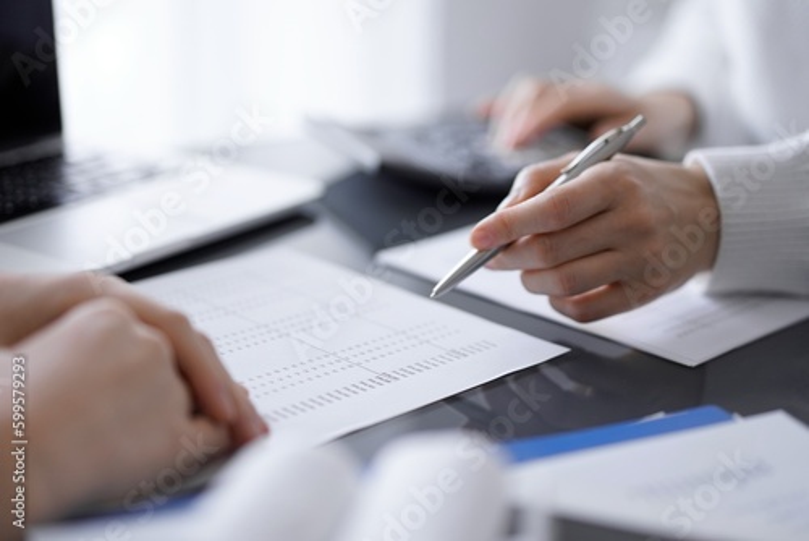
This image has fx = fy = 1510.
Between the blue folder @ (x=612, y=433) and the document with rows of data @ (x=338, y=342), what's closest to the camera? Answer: blue folder
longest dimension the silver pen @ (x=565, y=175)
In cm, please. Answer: 15.2
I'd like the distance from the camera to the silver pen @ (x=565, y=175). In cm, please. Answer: 80.6
